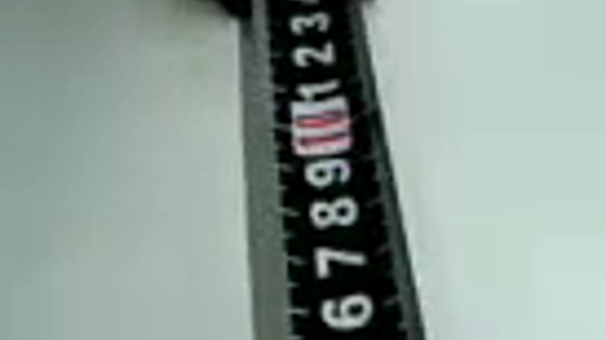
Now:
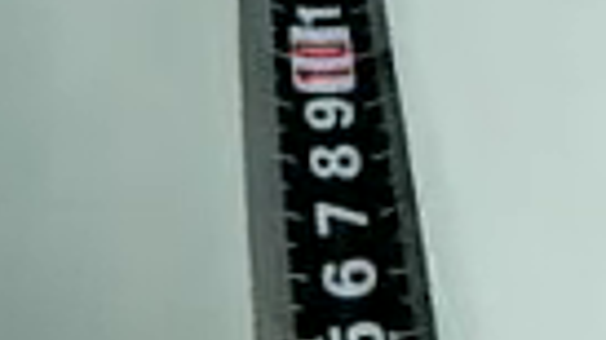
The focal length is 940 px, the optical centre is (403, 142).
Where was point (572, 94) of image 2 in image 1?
out of view
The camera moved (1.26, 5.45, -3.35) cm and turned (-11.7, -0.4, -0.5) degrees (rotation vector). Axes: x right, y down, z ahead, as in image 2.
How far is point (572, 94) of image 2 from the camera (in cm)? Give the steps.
Match in image 1: out of view, so can't triangulate
Estimated depth ≈ 16.9 cm
